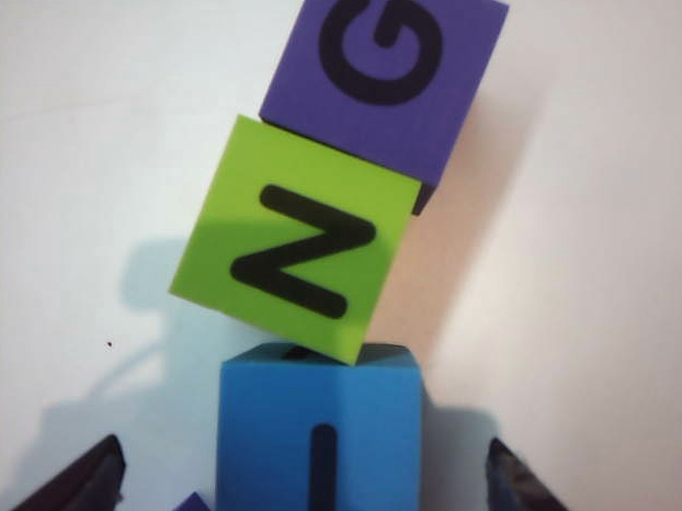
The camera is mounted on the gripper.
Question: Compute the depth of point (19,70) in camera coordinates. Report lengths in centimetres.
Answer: 18.5 centimeters

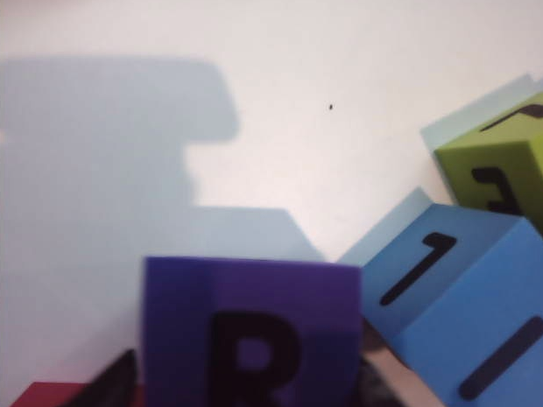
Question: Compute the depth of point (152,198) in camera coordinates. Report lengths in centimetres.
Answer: 14.7 centimeters

